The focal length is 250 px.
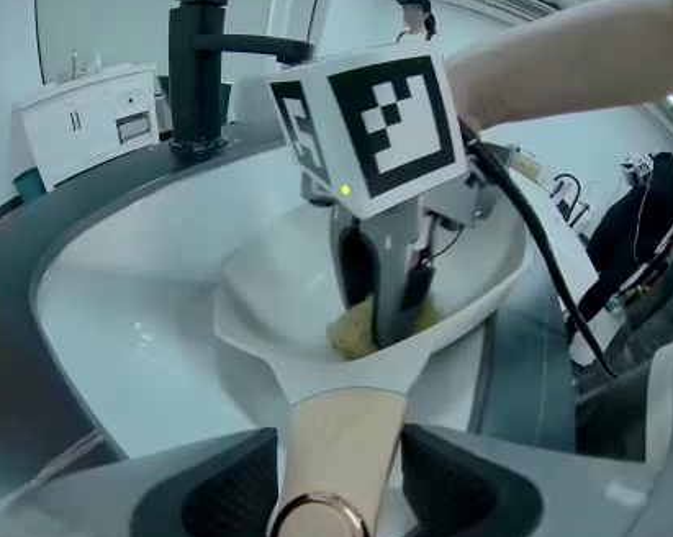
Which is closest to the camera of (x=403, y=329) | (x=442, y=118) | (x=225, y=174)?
(x=442, y=118)

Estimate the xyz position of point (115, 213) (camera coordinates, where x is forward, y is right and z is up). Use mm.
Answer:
(167, -185, 52)

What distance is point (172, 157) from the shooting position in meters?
0.224

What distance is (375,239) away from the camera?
14.3cm

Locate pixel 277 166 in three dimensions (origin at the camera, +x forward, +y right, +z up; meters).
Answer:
(0.312, -0.076, 0.135)

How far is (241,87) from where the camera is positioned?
885 mm

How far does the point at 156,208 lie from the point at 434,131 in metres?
0.230

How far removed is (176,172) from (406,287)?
0.229 m

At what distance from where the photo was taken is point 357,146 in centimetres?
9.1

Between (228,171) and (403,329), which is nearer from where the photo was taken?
(403,329)

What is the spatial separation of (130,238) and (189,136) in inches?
5.26

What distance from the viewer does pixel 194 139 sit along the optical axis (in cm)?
24.1

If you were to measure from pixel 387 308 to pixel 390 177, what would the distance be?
88mm

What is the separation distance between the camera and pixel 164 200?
0.204 meters

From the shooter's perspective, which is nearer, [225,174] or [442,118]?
[442,118]

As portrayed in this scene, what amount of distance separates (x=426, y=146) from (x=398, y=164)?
16mm

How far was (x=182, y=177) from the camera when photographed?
0.214 m

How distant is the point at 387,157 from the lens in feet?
0.309

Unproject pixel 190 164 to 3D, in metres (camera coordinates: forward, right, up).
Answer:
(0.221, -0.144, 0.108)

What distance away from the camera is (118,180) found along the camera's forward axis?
182 mm

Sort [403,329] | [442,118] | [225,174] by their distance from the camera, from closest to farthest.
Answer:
[442,118]
[403,329]
[225,174]

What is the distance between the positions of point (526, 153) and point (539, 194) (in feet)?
7.996
